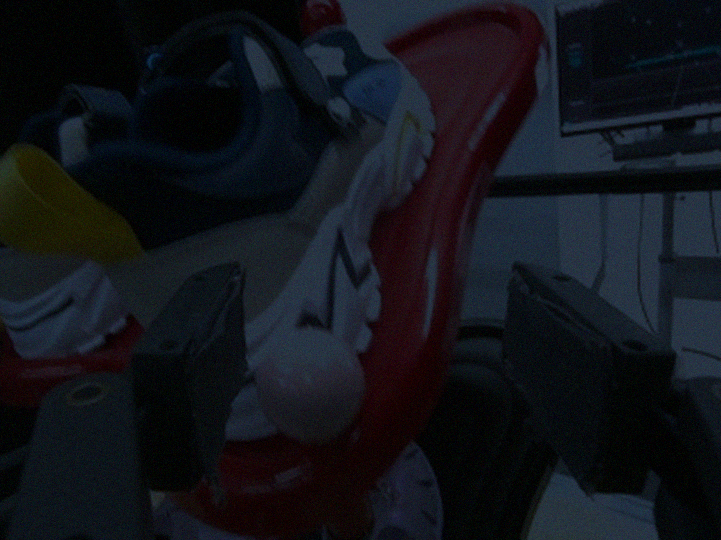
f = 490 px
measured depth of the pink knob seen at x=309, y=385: 12.8 cm.
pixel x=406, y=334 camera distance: 16.3 cm.
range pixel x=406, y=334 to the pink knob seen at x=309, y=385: 4.6 cm.
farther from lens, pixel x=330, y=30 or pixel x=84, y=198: Pixel x=330, y=30.
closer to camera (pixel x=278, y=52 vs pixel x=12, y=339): Pixel x=278, y=52.
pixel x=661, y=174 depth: 88.4 cm.
